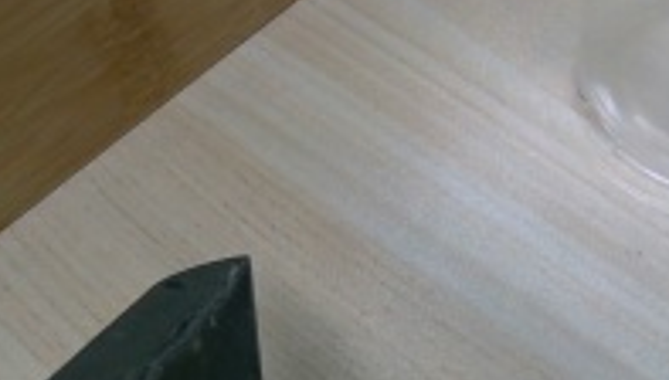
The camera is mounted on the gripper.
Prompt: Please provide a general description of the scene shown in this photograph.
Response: The photograph shows a close view of a pale surface with a streaked wood-grain pattern. A brown wooden item occupies the upper left corner, and part of a clear, rounded object is visible at the upper right. A dark, pointed shape, likely a finger of the gripper, extends from the bottom edge.

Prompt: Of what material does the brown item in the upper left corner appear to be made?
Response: Wood, possibly bamboo

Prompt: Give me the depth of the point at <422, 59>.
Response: The camera is 5.4 in from the point at <422, 59>.

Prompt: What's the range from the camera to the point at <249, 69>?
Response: The depth is 5.6 in.

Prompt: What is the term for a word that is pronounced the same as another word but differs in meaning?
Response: Such a word is called a homophone.

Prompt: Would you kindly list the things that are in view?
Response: In view are a pale wood-grain surface, a brown wooden item, part of a clear rounded object, and a dark gripper finger.

